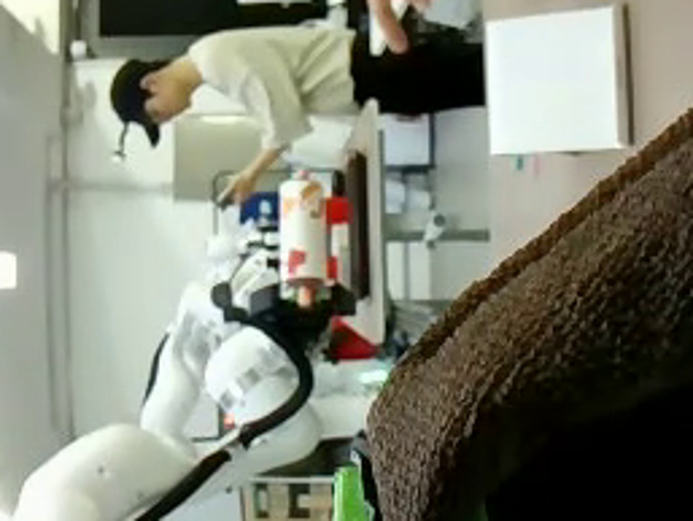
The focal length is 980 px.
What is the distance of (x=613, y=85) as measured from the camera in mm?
706

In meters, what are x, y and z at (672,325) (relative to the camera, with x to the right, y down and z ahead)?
(0.040, 0.008, 0.116)

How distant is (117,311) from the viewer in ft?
19.386

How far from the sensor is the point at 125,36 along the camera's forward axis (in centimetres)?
614.9

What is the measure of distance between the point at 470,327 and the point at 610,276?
2.0cm

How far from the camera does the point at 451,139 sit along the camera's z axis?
4.435 meters

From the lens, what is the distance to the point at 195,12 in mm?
6127

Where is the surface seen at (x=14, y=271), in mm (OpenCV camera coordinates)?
(-1778, 64, 5100)

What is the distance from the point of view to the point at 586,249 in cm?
12.3

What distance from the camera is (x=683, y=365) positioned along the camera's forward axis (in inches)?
4.65

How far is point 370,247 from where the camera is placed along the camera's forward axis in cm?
241.0

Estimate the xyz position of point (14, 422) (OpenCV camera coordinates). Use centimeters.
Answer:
(-171.5, 84.1, 487.5)

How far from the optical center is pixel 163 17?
6.138 m
